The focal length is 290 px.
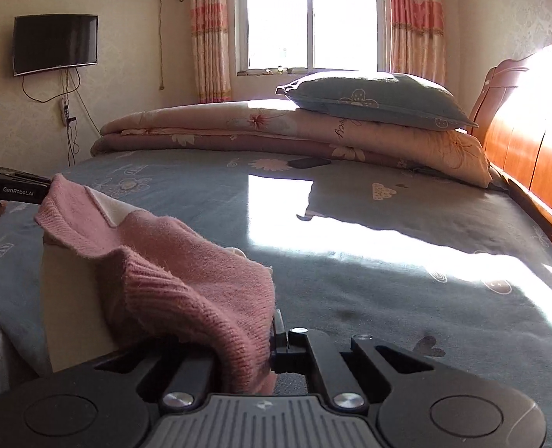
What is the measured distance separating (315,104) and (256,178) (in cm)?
40.6

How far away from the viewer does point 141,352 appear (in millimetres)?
72

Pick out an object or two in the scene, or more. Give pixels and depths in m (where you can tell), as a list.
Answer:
- grey flowered bedsheet (391, 278): 0.420 m
- pillow (375, 98): 0.919 m
- television (56, 43)
- folded quilt (313, 135): 1.055 m
- sweater (181, 266)

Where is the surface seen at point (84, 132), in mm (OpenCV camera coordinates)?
(-1455, -743, 1796)

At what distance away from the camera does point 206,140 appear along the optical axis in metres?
1.23

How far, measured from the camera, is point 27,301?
0.35m

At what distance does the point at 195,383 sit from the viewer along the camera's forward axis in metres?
0.06

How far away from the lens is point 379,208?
0.66 m

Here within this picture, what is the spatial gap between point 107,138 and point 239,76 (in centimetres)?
167.9

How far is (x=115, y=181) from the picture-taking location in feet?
2.89

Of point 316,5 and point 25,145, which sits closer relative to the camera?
point 25,145

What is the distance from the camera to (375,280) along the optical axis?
1.370 ft

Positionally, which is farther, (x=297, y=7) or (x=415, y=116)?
(x=297, y=7)

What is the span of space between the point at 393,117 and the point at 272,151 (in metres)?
0.50

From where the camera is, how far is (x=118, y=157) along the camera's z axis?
1229 millimetres

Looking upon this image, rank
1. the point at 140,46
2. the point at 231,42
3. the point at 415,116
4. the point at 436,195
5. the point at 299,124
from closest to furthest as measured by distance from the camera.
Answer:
the point at 436,195
the point at 415,116
the point at 299,124
the point at 140,46
the point at 231,42

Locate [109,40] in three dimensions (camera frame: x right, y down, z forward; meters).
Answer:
(-1.353, -1.589, 1.756)

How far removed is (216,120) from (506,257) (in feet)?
3.78
